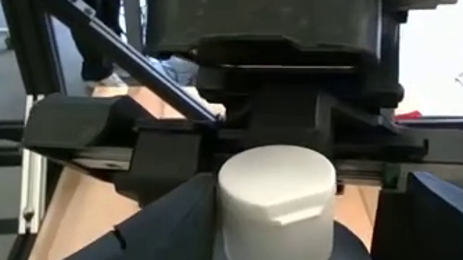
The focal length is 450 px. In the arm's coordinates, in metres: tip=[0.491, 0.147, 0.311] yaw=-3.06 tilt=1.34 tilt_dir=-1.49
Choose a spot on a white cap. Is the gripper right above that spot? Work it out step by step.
White cap: pixel (276, 177)
Where the gripper would land: (323, 194)
Error right in the image ≈ -0.012 m
Error up in the image ≈ -0.008 m (measured parallel to the ground, though from here the point appears above the landing spot)
Image right, in the arm's axes = (cos(yaw), sin(yaw)) = (cos(-3.06), sin(-3.06)) = (-0.997, -0.082)
Image up, in the arm's axes = (-sin(yaw), cos(yaw)) = (0.082, -0.997)
Move = error right × image right + error up × image up = -0.012 × (-0.997, -0.082) + (-0.008) × (0.082, -0.997) = (0.011, 0.009) m
New position = tip + move = (0.491, 0.147) + (0.011, 0.009) = (0.502, 0.156) m
Distance to move = √(0.011² + 0.009²) = 0.014 m
Lined up (within 0.02 m)? 0.014 < 0.02, so yes
